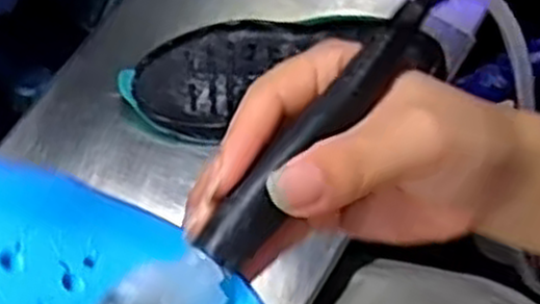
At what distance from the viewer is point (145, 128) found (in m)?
0.568

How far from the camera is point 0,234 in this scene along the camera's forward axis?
0.237 meters

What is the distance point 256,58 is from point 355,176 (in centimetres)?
34.3

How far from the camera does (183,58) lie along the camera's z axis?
578 millimetres

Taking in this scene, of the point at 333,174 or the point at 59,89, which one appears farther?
the point at 59,89

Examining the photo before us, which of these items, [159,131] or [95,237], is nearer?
[95,237]

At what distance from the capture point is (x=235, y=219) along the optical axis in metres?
0.247

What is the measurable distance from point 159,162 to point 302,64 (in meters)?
0.309

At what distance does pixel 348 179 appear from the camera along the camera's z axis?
253mm

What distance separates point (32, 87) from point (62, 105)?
5.5 centimetres

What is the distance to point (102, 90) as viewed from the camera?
58.1 cm

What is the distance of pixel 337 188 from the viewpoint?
252 mm

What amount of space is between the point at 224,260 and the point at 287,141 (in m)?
0.045

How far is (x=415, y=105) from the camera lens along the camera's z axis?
0.892 feet

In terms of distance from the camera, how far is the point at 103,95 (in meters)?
0.581

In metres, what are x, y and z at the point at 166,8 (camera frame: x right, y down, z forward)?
(-0.075, -0.105, 0.604)

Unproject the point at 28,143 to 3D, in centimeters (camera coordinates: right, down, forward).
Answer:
(-16.7, -0.6, 56.2)

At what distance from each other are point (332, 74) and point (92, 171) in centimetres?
33.1

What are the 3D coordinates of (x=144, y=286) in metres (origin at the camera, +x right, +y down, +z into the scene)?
(-0.035, 0.038, 0.229)

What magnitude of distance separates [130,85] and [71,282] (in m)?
0.328
